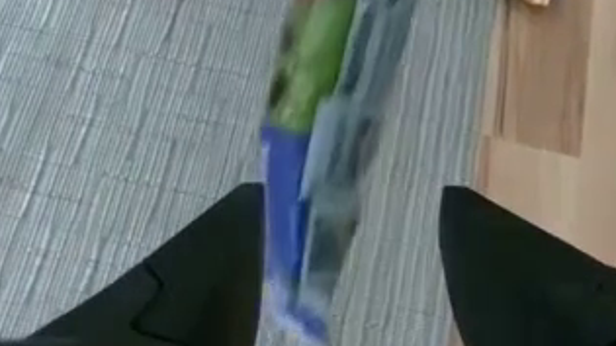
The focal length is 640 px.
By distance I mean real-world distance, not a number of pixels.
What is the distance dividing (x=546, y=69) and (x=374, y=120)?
0.195 metres

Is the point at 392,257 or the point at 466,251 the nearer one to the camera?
the point at 466,251

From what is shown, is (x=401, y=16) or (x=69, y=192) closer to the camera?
(x=401, y=16)

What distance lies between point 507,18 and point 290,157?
0.207 m

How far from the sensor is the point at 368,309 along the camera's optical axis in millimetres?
255

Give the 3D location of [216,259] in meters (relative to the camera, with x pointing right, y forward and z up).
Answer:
(-0.011, 0.078, -0.010)

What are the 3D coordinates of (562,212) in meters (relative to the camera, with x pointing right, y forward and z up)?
(0.108, 0.272, -0.016)

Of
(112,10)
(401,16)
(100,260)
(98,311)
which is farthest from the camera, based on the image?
(112,10)

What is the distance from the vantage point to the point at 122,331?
6.2 centimetres

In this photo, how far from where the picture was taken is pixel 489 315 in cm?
8.9

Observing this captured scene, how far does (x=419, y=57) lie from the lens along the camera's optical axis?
28.4 cm

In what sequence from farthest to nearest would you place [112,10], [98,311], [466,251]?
[112,10] → [466,251] → [98,311]

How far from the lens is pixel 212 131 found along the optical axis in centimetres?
26.7

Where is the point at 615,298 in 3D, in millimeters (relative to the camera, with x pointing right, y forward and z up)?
(33, 70, -13)

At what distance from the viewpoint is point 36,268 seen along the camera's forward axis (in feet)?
0.814

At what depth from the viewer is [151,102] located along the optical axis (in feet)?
0.879

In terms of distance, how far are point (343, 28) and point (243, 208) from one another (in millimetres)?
41

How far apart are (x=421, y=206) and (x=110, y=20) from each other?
6.20 inches

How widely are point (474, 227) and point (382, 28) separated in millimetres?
43

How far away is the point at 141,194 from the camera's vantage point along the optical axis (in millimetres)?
258

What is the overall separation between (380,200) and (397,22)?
0.507 ft

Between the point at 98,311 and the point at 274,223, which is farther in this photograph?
the point at 274,223

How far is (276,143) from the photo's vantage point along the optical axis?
0.412ft
